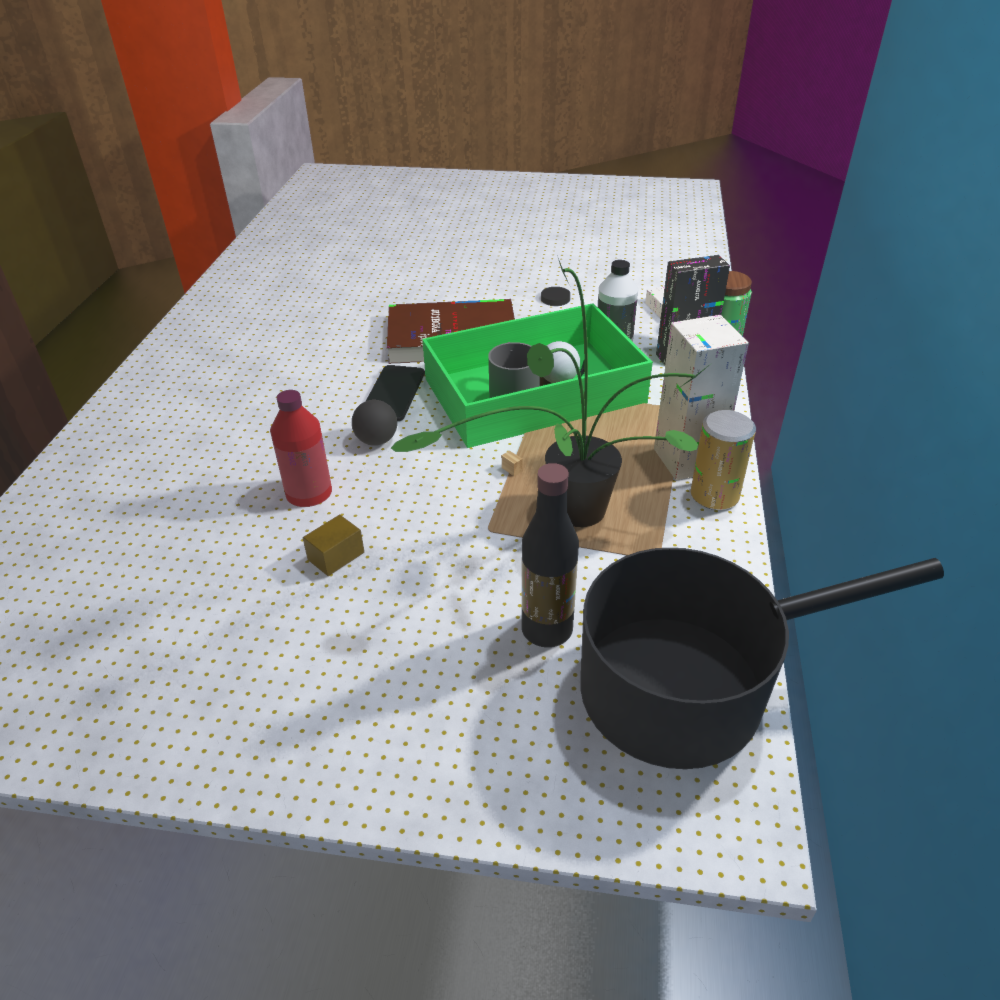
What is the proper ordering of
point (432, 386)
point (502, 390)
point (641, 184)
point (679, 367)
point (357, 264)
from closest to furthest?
1. point (679, 367)
2. point (502, 390)
3. point (432, 386)
4. point (357, 264)
5. point (641, 184)

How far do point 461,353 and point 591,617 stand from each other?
0.611 metres

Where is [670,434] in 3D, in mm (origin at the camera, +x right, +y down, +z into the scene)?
(203, -78, 995)

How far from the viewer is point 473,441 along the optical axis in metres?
1.220

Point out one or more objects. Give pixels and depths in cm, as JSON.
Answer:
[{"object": "box", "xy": [691, 293], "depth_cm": 130.3}, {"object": "phone", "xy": [397, 387], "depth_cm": 133.2}]

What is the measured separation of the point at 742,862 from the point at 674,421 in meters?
0.570

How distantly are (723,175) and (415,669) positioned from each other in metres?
4.124

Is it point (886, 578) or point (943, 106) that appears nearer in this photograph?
point (886, 578)

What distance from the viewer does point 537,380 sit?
4.097 feet

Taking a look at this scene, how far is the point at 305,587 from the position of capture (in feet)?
3.343

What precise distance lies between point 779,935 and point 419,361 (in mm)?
1224

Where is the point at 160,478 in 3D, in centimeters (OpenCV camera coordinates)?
(-48.0, -3.0, 118.0)

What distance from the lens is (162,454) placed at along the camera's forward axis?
1.222m

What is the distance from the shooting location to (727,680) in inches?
35.53

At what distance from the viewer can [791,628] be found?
6.798 feet

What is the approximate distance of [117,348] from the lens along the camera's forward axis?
3.125 metres

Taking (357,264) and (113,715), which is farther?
(357,264)

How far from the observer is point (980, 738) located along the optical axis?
1.069 m
